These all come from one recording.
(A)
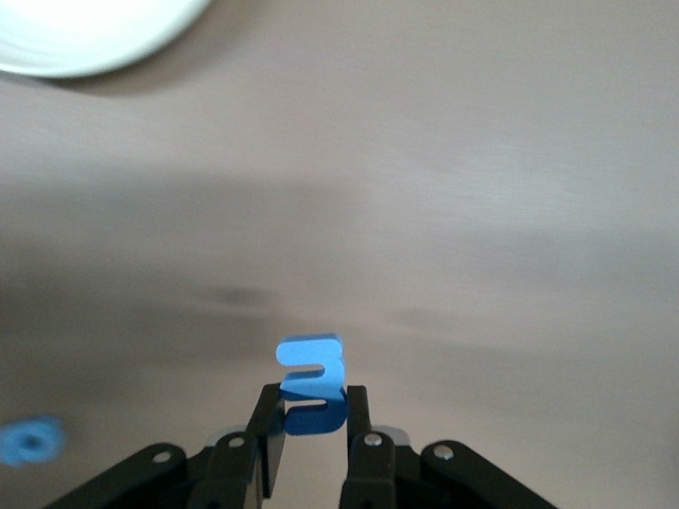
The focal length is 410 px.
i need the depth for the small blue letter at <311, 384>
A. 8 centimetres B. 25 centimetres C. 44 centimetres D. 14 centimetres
D
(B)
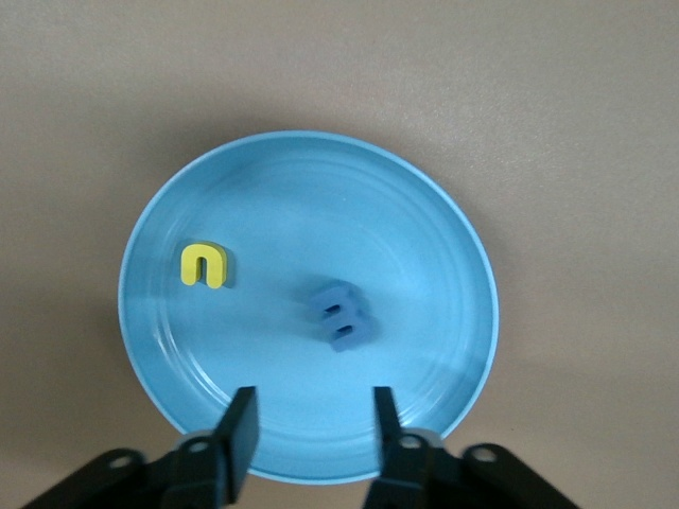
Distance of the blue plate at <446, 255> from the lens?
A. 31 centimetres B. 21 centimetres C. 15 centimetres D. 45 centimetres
B
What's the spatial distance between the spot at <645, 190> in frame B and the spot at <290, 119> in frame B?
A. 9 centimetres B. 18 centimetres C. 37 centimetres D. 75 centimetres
B
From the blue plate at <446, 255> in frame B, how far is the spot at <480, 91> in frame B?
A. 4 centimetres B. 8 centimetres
B
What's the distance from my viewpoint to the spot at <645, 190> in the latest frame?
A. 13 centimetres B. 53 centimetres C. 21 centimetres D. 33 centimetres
C
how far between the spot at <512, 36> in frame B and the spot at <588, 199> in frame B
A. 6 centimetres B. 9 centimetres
B
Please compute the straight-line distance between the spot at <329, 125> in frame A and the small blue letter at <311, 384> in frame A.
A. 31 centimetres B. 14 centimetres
B
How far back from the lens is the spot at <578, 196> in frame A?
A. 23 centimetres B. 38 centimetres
A
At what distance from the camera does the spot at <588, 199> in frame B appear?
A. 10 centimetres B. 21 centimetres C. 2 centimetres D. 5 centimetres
B
